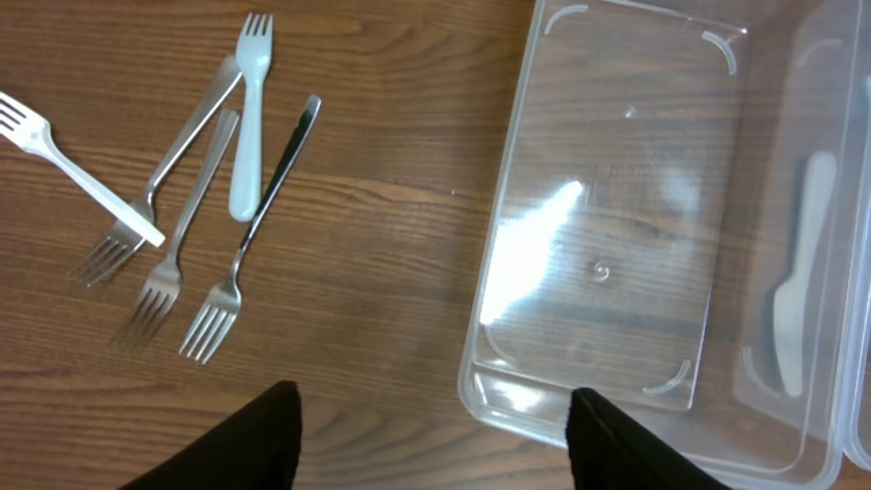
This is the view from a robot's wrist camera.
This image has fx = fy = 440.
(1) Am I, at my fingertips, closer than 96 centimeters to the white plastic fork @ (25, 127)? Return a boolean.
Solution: true
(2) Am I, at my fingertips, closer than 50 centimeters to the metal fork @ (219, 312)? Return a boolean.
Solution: true
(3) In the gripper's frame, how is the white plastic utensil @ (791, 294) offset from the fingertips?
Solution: 25.4 centimeters to the right / 9.7 centimeters down / 19.6 centimeters forward
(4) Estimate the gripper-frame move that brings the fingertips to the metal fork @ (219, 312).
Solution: 15.1 centimeters to the left / 10.4 centimeters down / 18.4 centimeters forward
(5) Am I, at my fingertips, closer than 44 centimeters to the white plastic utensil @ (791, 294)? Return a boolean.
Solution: true
